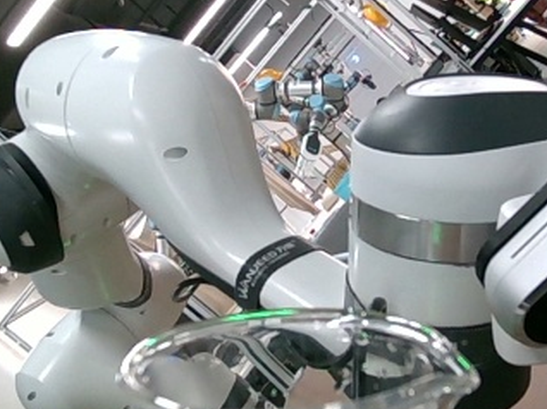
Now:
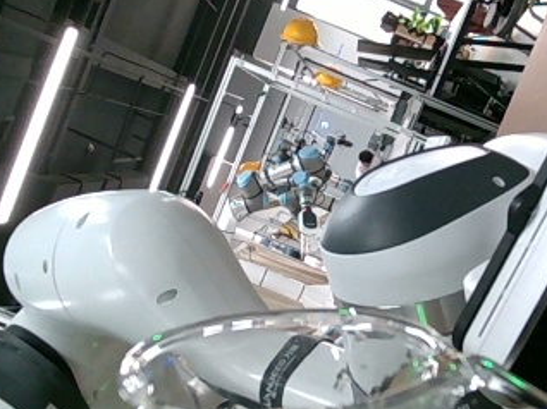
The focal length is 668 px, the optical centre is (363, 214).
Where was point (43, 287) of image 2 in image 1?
[52, 110]
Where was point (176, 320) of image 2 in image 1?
[182, 191]
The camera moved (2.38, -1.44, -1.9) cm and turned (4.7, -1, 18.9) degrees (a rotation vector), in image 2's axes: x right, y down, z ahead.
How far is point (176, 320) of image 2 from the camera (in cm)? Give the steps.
In image 1: (182, 191)
Lens distortion: small
Corrected for the turn = (182, 191) rotated by (-4.7, 1, -18.9) degrees = (205, 303)
Disparity in x = 205 - 176 = 29 px
Pixels from centre = 205 - 363 = -158 px
Depth = (focal length * move right - pixels from centre * move ahead) / disparity = (668 * 2.38 - (-158) * (-1.9)) / 29 = (1589.84 - 300.2) / 29 = 1289.64 / 29 = 44.5 cm
